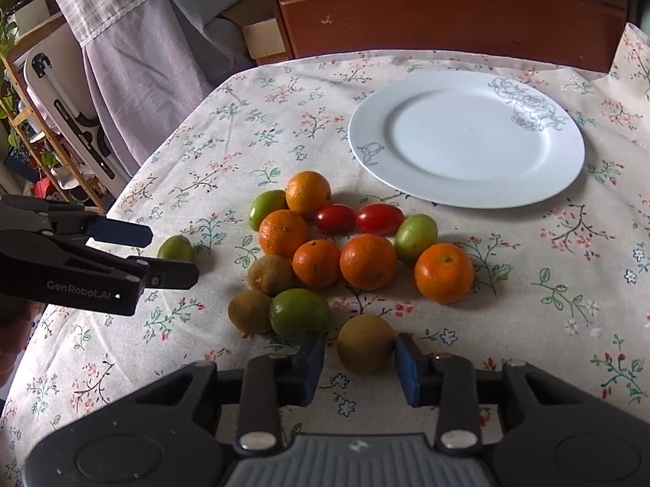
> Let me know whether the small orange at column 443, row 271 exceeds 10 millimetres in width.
Yes.
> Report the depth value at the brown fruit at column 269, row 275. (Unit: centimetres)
That's 19.4 centimetres.
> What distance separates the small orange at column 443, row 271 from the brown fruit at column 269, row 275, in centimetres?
About 9.8 centimetres, straight-line.
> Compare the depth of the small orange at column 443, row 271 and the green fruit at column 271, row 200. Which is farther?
The green fruit is further away.
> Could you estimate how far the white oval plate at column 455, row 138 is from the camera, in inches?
10.5 inches or so.
